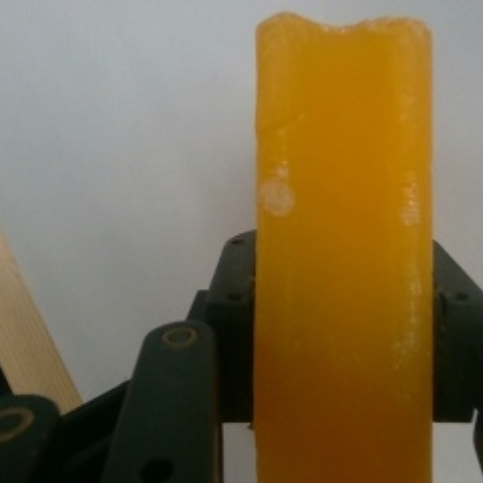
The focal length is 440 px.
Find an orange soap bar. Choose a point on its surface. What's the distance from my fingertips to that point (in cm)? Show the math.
Where the fingertips would meet: pixel (325, 266), depth: about 11.2 cm
Orange soap bar: pixel (343, 345), depth: about 7.4 cm
Ahead = object depth - fingertip depth = 7.4 - 11.2 = -3.8 cm
Right of the fingertips: about 0.0 cm
Down from the fingertips: about 1.1 cm
Straight-line distance = sqrt(ahead^2 + right^2 + down^2) = sqrt((-3.8)^2 + 0.0^2 + 1.1^2) = 4.0 cm
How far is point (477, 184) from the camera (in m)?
0.155
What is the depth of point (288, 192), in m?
0.075
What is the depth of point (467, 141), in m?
0.156
